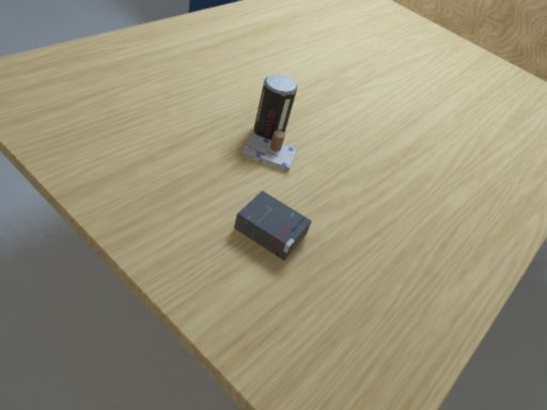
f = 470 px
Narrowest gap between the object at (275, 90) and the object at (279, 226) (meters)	0.183 m
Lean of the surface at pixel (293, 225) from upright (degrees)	90 deg
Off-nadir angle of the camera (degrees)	46 deg
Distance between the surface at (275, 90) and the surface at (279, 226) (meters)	0.280 m
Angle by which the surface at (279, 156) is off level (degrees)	1 deg
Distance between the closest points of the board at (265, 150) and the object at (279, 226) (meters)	0.110 m
